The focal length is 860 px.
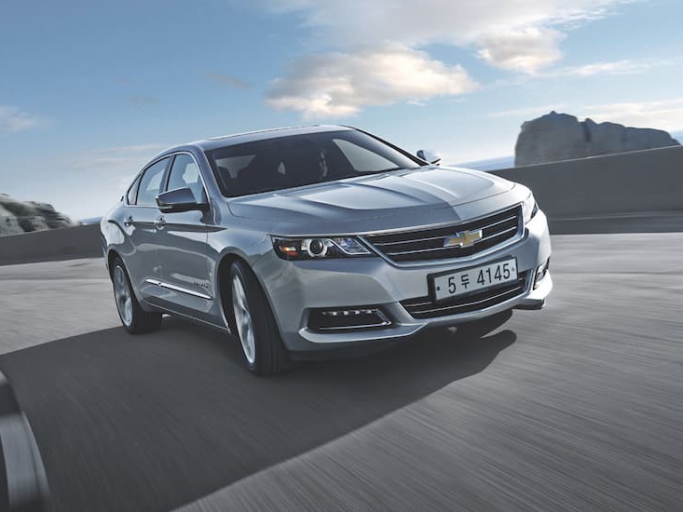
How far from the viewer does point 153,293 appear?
6798 mm

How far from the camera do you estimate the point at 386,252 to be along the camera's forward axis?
436cm

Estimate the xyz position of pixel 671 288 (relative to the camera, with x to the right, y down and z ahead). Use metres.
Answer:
(2.40, 0.23, 6.32)

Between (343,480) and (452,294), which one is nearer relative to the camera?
(343,480)

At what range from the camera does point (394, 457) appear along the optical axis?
11.2 feet

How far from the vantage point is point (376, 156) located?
615 centimetres

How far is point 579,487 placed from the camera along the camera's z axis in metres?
2.86

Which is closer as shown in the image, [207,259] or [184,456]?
[184,456]

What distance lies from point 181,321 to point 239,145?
246cm

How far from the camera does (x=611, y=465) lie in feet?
9.91

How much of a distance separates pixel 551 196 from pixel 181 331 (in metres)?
8.55

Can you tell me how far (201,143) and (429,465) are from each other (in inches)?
143

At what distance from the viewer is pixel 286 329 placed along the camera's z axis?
15.1 feet

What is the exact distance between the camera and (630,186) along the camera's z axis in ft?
41.9

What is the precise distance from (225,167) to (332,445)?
261cm

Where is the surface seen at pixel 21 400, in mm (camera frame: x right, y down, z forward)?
(-1991, 902, 5337)

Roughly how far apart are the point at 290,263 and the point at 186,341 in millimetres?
2589

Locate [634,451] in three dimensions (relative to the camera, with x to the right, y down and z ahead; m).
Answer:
(1.06, 0.71, 3.14)

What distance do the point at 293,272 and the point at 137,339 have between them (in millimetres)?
3257

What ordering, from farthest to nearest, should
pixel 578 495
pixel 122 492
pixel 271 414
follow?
pixel 271 414 > pixel 122 492 > pixel 578 495

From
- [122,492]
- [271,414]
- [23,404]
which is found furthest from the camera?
[23,404]

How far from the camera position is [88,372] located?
604cm

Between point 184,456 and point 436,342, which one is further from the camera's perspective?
point 436,342
